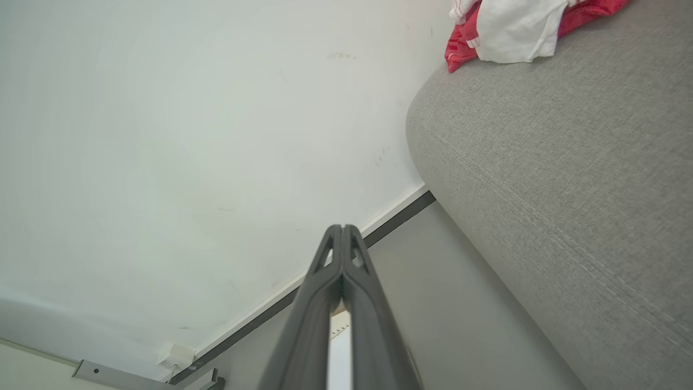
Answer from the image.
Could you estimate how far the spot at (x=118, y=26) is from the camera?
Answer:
40.9 cm
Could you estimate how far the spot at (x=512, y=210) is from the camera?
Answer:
21.7 cm
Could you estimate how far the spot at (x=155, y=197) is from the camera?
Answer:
59.1 cm
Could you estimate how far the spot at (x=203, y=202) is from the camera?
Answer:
61.6 cm
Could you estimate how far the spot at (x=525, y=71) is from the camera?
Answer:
24.4 cm
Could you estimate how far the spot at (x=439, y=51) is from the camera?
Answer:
51.1 cm
